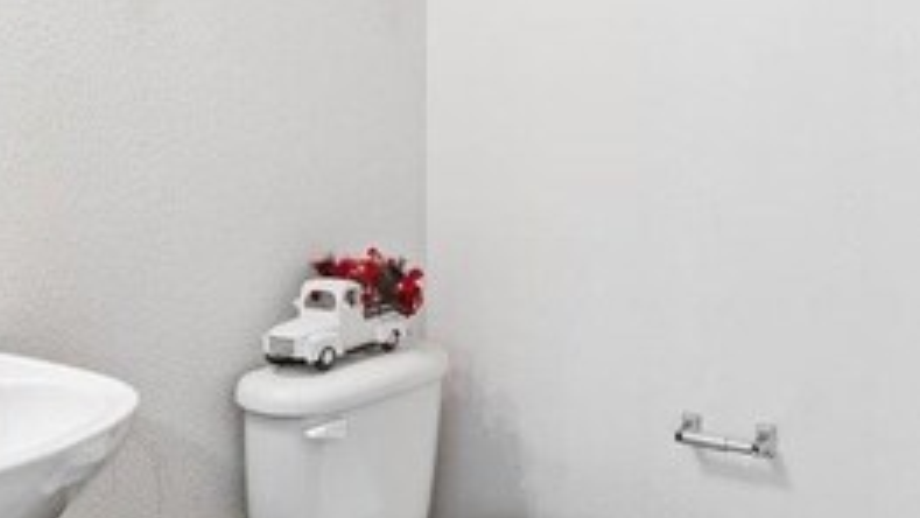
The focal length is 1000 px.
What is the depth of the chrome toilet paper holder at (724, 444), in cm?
185.6
